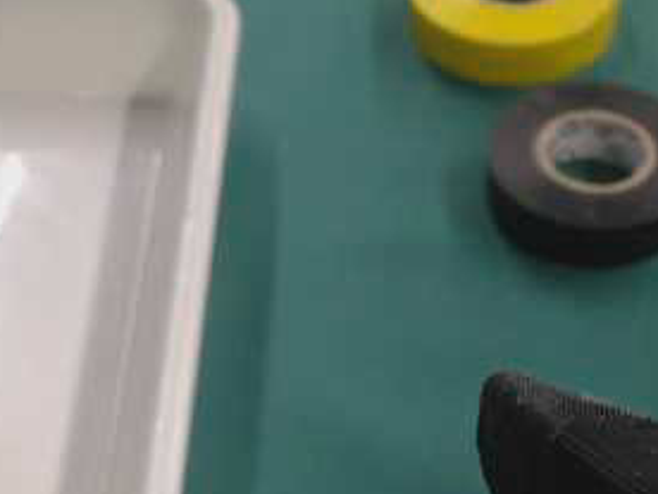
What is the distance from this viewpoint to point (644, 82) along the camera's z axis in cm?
54.7

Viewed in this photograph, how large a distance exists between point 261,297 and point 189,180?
0.153 feet

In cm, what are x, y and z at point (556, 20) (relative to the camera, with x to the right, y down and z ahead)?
(7.9, -7.8, 54.2)

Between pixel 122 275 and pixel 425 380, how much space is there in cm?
10.4

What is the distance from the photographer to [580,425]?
5.57 inches

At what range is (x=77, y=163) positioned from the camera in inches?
20.56

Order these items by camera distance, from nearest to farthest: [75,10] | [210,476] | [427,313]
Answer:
[210,476]
[427,313]
[75,10]

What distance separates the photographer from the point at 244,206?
50.9cm

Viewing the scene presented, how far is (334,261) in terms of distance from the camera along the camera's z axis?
49.2 centimetres

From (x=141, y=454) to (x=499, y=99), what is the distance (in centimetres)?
20.5

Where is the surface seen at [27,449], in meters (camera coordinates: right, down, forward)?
(-0.089, 0.060, 0.441)

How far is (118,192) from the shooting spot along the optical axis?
0.513 meters

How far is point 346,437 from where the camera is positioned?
0.445 metres

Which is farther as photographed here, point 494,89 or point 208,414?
point 494,89

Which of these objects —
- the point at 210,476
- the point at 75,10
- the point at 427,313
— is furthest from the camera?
the point at 75,10

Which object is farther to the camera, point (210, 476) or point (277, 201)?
point (277, 201)

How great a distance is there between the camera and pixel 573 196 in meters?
0.484

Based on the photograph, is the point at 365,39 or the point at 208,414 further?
the point at 365,39

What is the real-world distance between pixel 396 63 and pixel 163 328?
0.561ft

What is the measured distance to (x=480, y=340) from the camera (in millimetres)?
470

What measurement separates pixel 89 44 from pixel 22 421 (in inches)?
5.94

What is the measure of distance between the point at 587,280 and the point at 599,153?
5.2 cm

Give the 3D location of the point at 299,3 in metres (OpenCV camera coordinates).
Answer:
(-0.011, -0.091, 0.580)
